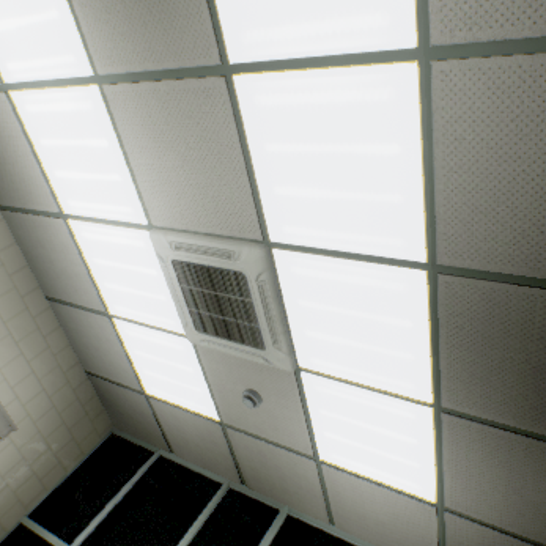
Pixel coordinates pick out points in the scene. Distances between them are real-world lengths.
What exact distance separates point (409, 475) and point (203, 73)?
2.93m

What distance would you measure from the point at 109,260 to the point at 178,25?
2119 millimetres

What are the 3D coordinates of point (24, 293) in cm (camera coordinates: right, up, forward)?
(-240, -20, 503)

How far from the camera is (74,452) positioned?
578cm

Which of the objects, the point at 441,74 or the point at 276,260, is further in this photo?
the point at 276,260

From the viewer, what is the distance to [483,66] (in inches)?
73.9

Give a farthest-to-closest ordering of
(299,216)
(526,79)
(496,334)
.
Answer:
(299,216)
(496,334)
(526,79)

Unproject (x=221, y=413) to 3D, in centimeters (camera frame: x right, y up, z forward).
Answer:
(-45, -125, 451)

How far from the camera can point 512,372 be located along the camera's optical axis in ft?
8.34

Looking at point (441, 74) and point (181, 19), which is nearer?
point (441, 74)

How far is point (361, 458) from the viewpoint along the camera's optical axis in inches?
146

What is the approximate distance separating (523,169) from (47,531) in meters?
5.42

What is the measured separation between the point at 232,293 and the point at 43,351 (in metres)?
2.90

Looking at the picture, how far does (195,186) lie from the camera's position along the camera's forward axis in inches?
122

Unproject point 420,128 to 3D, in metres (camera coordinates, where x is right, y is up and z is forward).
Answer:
(0.65, 0.63, 2.15)

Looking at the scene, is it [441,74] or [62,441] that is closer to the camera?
[441,74]

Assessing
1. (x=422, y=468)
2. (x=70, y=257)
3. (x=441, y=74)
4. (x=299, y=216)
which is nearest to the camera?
(x=441, y=74)

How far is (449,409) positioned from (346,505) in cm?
173

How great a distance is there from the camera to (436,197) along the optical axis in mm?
2264

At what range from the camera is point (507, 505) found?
310 cm

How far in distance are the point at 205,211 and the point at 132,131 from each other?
25.8 inches

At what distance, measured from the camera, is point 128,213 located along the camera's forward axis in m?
3.64

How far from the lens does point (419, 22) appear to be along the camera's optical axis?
1935 mm
